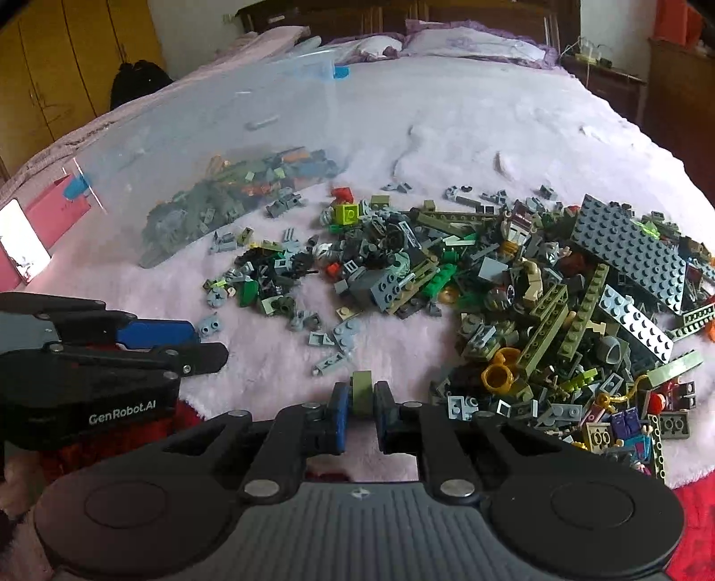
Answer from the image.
between the point at 109,234 and the small olive-green brick seen at 362,391 which is further from camera
Answer:
point at 109,234
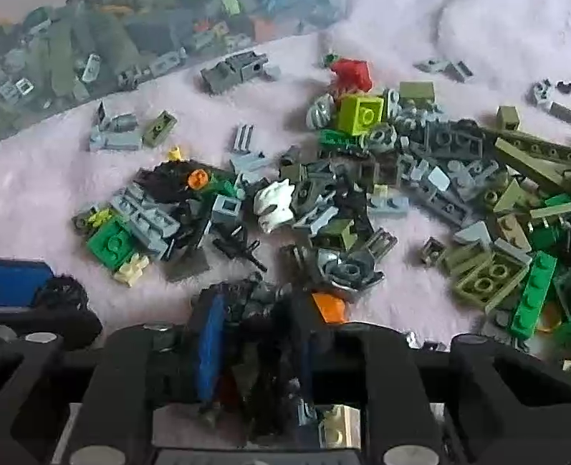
between the point at 264,385 and the point at 461,423 which is further from camera
Answer:
point at 264,385
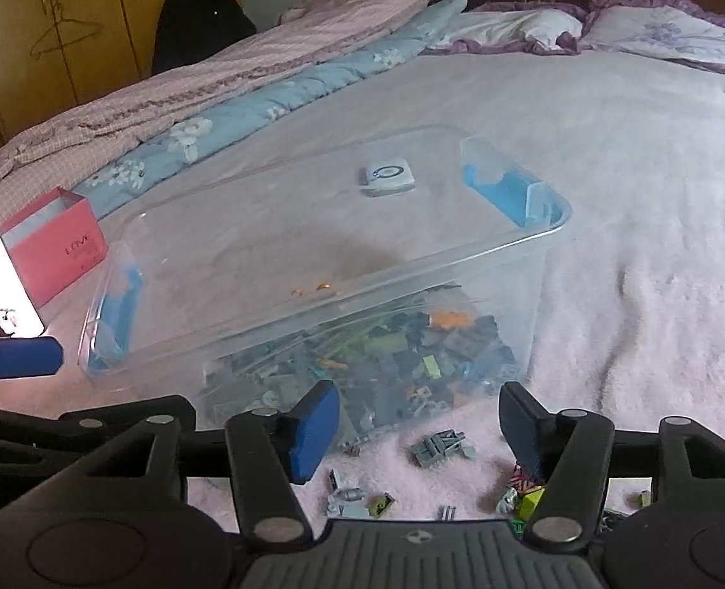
between the point at 334,79 and the wide bed seen at 701,217 which is further from camera
Answer:
point at 334,79
